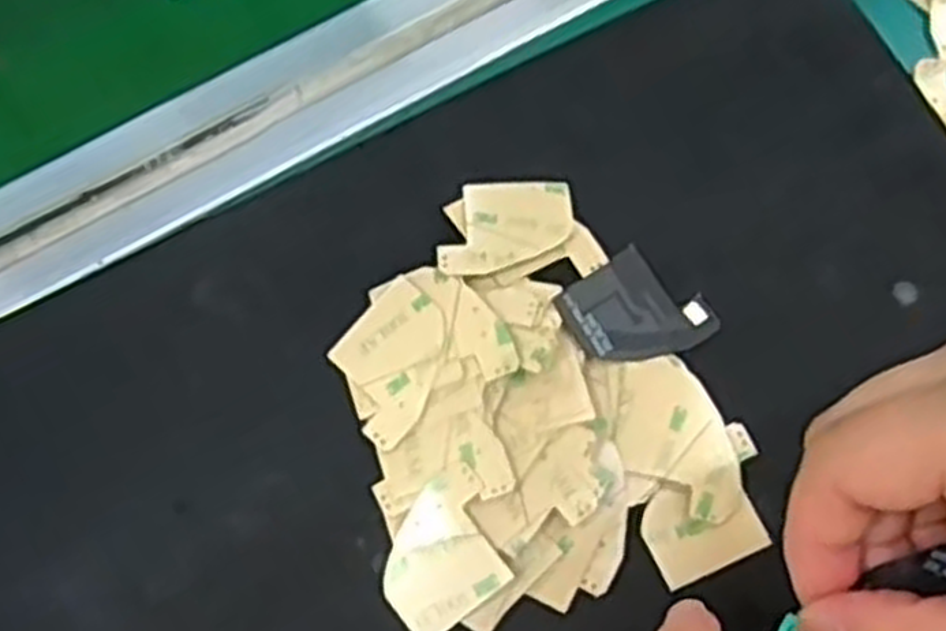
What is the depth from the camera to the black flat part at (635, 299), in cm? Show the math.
Edge pixels: (599, 360), (698, 295)
Real size across the line of sight ≈ 3.2 cm
Size in the image = √((698 − 599)² + (360 − 295)²) = 118 px
Focal length ≈ 1050 px
Distance from the camera = focal length × real size ÷ size in the image = 1050 × 3.2 ÷ 118 = 28.5 cm
